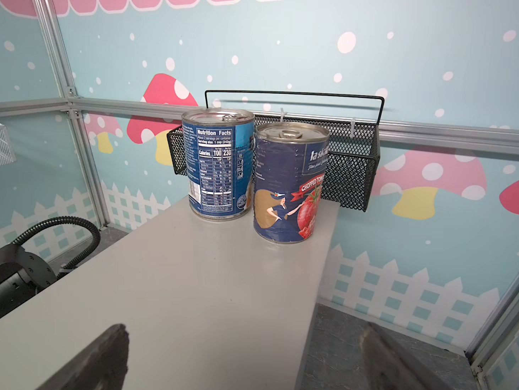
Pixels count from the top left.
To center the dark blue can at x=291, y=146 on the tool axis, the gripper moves 0.04 m right and 0.04 m up.
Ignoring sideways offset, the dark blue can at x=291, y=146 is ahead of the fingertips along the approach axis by 0.15 m.
